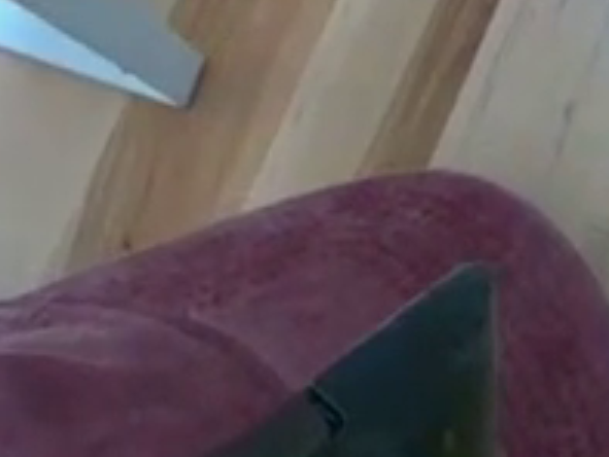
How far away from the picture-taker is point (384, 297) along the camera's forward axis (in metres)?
0.245

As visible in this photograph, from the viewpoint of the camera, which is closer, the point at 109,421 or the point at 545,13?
the point at 109,421

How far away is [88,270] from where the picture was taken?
0.896ft

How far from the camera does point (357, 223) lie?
0.856 ft

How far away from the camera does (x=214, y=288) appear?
0.255 metres

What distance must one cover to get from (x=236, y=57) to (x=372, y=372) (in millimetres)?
229

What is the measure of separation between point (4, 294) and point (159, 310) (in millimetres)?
72

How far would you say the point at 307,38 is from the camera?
29.6 centimetres

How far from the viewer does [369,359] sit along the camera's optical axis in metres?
0.083

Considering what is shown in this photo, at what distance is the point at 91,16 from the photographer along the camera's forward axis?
247mm

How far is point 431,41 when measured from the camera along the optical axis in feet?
0.944

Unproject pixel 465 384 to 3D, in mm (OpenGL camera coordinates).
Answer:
(14, -13, -86)

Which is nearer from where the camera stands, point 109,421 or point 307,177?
point 109,421

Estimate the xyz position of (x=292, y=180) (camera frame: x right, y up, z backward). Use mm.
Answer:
(-2, 14, -293)

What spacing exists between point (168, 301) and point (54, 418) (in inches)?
1.71

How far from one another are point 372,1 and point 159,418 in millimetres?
134

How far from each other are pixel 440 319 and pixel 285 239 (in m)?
0.173

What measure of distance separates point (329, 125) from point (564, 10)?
0.248 ft

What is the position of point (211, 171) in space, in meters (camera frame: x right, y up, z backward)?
(-0.025, 0.017, -0.298)

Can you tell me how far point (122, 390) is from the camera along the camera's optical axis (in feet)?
0.746
